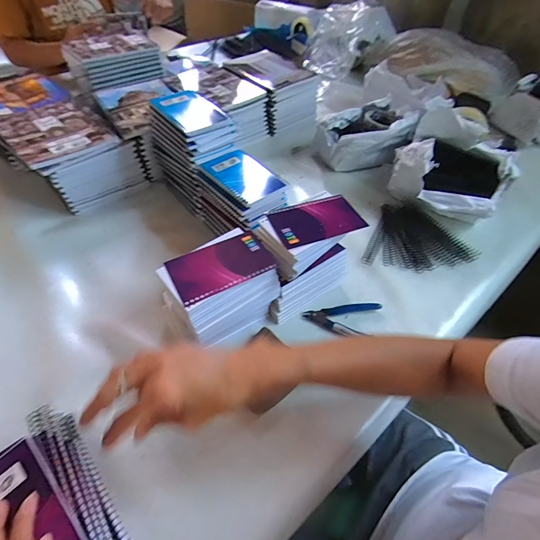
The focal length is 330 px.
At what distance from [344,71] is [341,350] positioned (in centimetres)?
93.7

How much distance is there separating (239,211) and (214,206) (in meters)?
0.08

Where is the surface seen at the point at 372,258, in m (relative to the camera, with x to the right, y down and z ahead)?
(0.179, -0.020, 0.580)

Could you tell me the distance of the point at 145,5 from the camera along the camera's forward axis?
0.98m

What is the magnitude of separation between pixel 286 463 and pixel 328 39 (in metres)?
1.11

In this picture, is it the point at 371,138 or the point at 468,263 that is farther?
the point at 371,138

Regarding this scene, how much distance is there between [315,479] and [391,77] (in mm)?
867

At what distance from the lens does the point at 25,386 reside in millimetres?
418

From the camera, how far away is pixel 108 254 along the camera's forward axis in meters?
0.56

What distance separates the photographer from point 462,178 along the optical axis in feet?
2.18

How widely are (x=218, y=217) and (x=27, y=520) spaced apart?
1.439 feet

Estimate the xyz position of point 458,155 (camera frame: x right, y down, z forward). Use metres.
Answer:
(0.382, -0.232, 0.673)

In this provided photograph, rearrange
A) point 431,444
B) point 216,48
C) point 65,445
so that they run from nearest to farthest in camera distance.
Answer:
point 65,445 → point 431,444 → point 216,48

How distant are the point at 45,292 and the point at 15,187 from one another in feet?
1.05

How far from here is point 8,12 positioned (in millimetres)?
1008

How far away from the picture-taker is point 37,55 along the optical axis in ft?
3.49

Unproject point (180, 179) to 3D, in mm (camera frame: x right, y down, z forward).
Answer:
(-169, -171, 629)

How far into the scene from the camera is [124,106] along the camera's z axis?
0.68 m

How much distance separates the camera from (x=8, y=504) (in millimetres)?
283

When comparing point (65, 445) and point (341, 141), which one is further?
point (341, 141)

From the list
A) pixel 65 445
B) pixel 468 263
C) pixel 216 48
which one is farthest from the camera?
pixel 216 48

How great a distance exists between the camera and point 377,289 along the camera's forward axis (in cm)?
53.8
